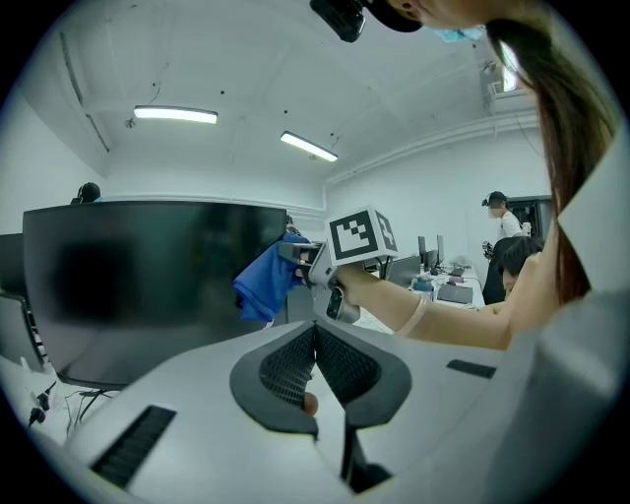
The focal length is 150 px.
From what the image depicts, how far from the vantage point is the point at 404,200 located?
2454 mm

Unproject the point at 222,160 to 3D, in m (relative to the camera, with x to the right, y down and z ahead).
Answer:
(-1.890, -1.851, 2.547)

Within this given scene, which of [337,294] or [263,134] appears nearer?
[337,294]

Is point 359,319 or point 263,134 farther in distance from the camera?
point 263,134

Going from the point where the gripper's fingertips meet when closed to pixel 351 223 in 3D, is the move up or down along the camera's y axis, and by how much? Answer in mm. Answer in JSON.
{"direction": "up", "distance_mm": 84}

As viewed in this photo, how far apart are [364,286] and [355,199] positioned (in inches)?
134.38

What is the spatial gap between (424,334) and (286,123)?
3227 mm

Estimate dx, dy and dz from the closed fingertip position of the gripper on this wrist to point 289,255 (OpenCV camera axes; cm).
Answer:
(-4.8, -4.4, 13.3)

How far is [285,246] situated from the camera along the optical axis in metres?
0.252

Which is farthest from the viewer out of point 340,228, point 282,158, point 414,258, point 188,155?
point 282,158

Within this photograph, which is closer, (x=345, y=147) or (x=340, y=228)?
(x=340, y=228)

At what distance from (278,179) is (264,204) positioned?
0.824m

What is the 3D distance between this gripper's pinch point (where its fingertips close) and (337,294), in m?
0.103

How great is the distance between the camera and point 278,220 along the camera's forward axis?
297 millimetres

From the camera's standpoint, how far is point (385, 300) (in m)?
0.183

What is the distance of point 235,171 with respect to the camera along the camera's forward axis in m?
2.728

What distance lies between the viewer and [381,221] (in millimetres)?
171

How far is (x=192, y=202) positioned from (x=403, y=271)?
118.1 centimetres

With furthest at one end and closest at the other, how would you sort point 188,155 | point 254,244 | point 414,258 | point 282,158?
point 282,158 > point 188,155 > point 414,258 > point 254,244

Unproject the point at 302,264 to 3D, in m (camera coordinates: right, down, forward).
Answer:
(-0.018, 0.023, 0.232)

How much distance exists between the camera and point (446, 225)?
6.308 feet

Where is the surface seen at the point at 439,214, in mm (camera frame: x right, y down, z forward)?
(2066, -589, 1995)

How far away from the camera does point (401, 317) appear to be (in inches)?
6.56

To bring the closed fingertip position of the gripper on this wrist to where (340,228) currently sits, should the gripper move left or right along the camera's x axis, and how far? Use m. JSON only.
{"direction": "right", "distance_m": 0.024}

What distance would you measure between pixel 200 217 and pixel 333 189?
394.3cm

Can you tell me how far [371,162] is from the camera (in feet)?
8.828

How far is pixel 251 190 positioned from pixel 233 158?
776mm
